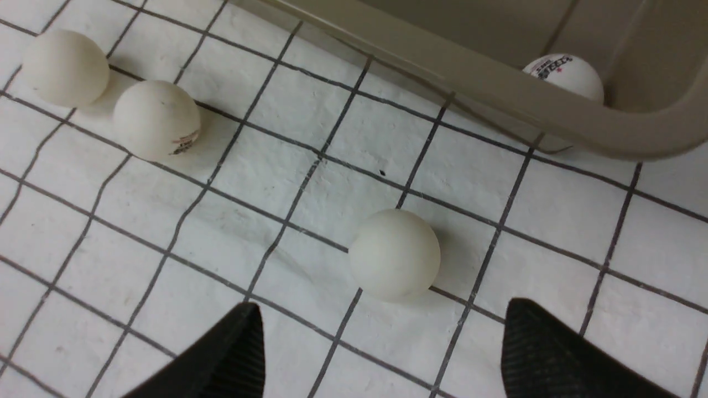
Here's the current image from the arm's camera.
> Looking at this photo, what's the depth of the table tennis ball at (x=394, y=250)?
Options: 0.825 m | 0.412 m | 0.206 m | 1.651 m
0.206 m
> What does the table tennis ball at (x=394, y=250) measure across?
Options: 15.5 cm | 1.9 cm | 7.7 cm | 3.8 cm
3.8 cm
